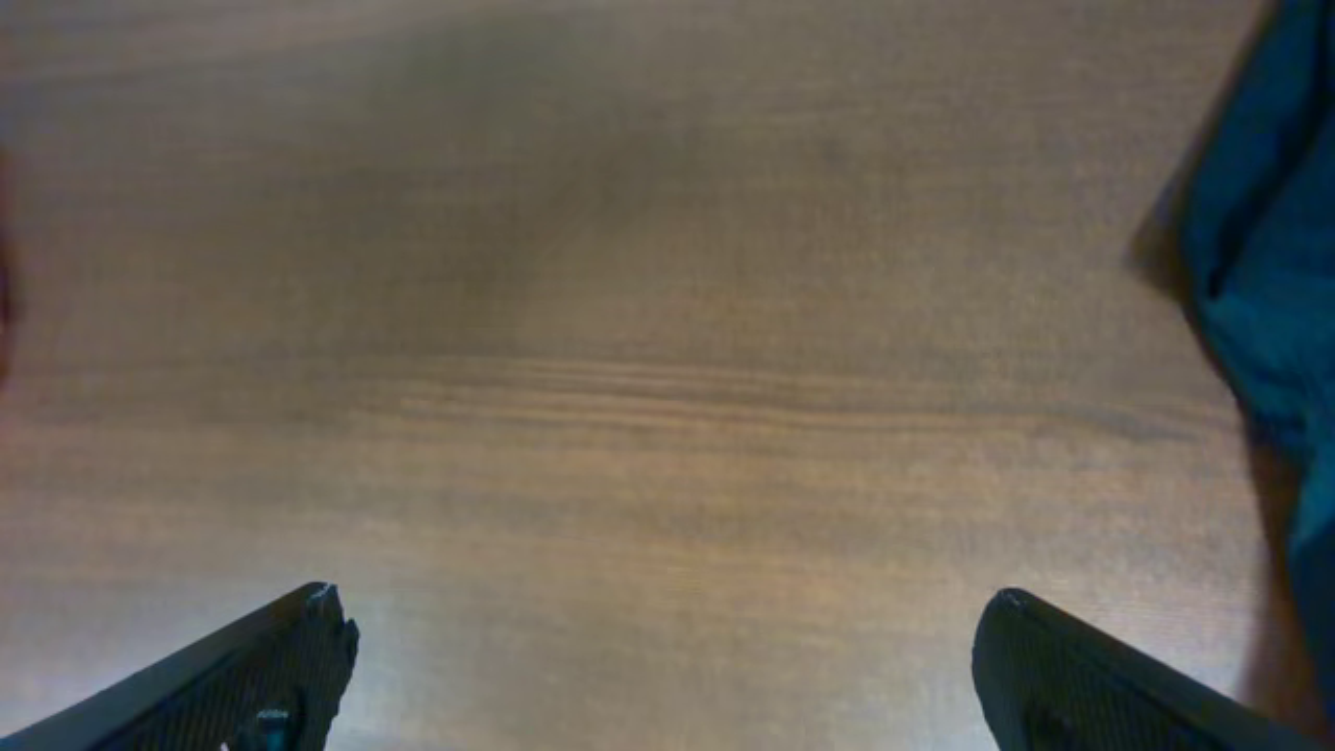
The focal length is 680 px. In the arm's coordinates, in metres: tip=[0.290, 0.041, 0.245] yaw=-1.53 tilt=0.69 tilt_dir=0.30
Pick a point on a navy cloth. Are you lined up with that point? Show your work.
Navy cloth: pixel (1258, 220)
Going straight down, the gripper lands at: (770, 561)
Error right in the image ~ 0.223 m
Error up in the image ~ 0.152 m
Image right, in the arm's axes = (cos(yaw), sin(yaw)) = (cos(-1.53), sin(-1.53)) = (0.041, -0.999)
Image up, in the arm's axes = (-sin(yaw), cos(yaw)) = (0.999, 0.041)
Move = error right * image right + error up * image up = 0.223 * (0.041, -0.999) + 0.152 * (0.999, 0.041) = (0.161, -0.217) m
New position = tip + move = (0.290, 0.041) + (0.161, -0.217) = (0.451, -0.176) m
Distance to move = sqrt(0.161**2 + (-0.217)**2) = 0.270 m
Lined up (within 0.02 m)? 0.270 >= 0.02, so no
